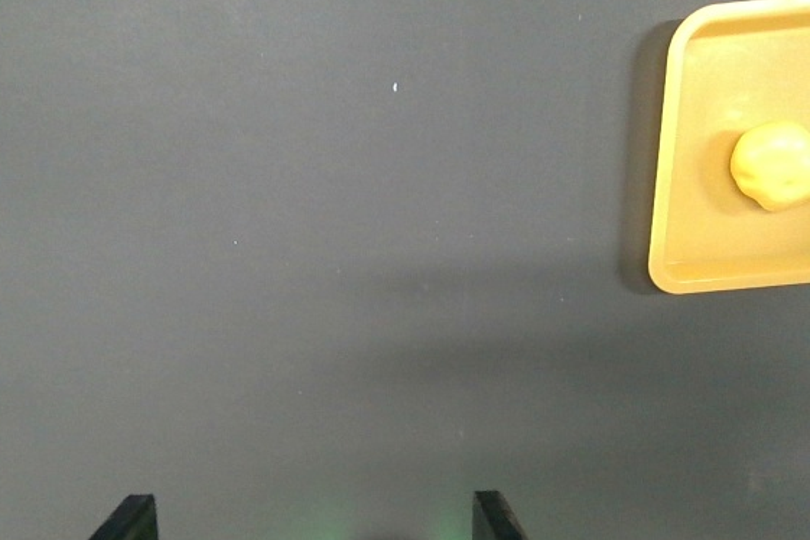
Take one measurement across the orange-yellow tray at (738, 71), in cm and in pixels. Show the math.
Physical size: about 26.3 cm
Edges: (729, 3), (729, 288)
Size in the image = 288 - 3 = 285 px
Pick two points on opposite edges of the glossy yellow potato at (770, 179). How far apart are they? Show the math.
Physical size: about 7.9 cm
Edges: (770, 123), (770, 210)
Size in the image = 210 - 123 = 87 px
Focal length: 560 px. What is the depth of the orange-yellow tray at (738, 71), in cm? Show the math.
Depth = focal length * physical size / size in the image = 560 * 26.3 / 285 = 51.7 cm
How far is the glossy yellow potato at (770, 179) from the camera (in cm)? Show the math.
Depth = focal length * physical size / size in the image = 560 * 7.9 / 87 = 50.9 cm
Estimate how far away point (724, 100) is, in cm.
52.4
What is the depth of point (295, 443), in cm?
65.3
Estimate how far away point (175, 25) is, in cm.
50.5
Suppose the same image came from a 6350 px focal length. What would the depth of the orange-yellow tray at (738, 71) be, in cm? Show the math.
Depth = focal length * physical size / size in the image = 6350 * 26.3 / 285 = 586.0 cm
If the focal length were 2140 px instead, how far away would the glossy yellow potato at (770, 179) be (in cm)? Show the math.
Depth = focal length * physical size / size in the image = 2140 * 7.9 / 87 = 194.3 cm
